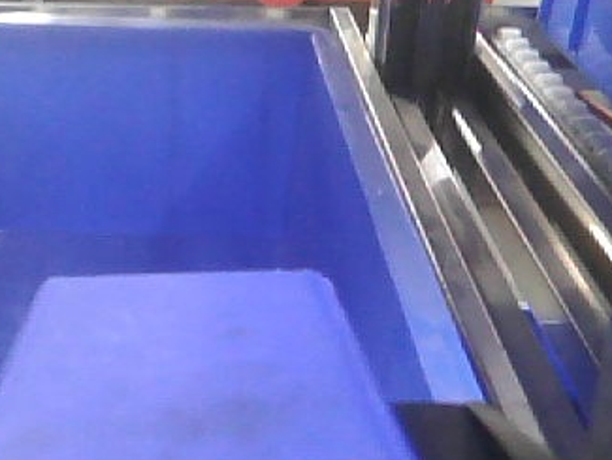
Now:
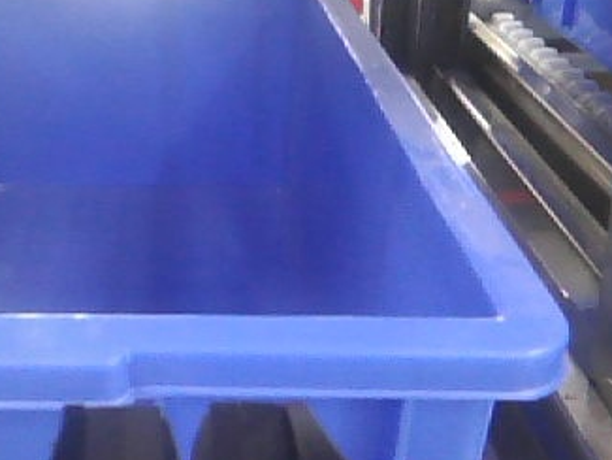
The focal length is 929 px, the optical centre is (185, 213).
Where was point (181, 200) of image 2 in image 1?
[182, 255]
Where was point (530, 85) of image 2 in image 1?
[530, 125]
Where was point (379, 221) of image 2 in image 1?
[379, 366]
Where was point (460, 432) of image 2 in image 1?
out of view
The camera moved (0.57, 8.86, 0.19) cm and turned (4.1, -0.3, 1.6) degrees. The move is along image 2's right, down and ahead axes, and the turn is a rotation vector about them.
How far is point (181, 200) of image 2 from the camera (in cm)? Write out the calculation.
Match in image 1: (182, 255)
Lens distortion: small
With the camera's turn undone = (182, 255) rotated by (-4.1, 0.3, -1.6) degrees = (189, 322)
Disparity in y = 322 - 200 = 122 px
Pixels from centre = 322 - 213 = 109 px
Depth = (focal length * move down - pixels from centre * move ahead) / disparity = (929 * 8.86 - 109 * 0.19) / 122 = (8230.94 - 20.71) / 122 = 8210.23 / 122 = 67.3 cm
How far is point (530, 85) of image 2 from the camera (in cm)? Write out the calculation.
Match in image 1: (530, 125)
Lens distortion: small
With the camera's turn undone = (530, 125) rotated by (-4.1, 0.3, -1.6) degrees = (532, 182)
Disparity in y = 182 - 85 = 97 px
Pixels from centre = 182 - 213 = -31 px
Depth = (focal length * move down - pixels from centre * move ahead) / disparity = (929 * 8.86 - (-31) * 0.19) / 97 = (8230.94 - (-5.89)) / 97 = 8236.83 / 97 = 84.9 cm
